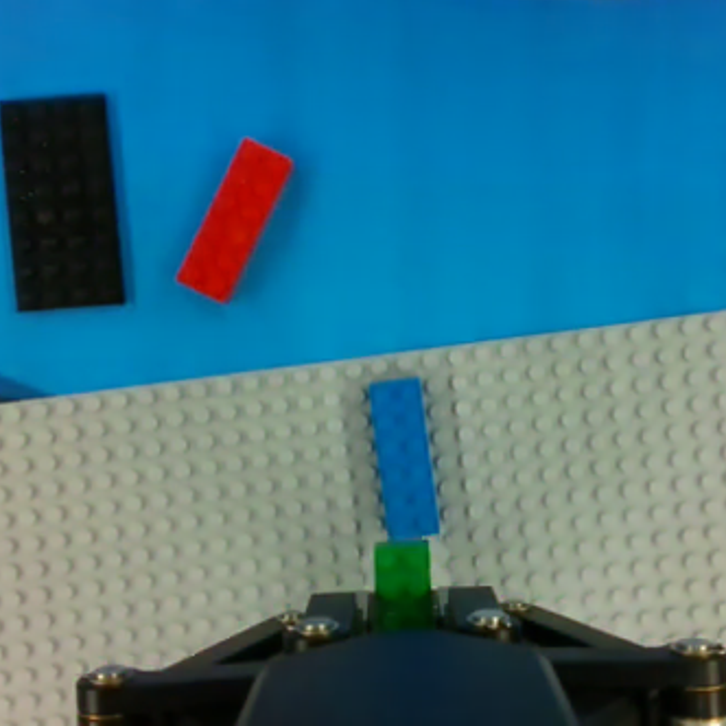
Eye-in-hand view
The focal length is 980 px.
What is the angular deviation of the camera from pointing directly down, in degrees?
3°

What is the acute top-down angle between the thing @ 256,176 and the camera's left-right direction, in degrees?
64°

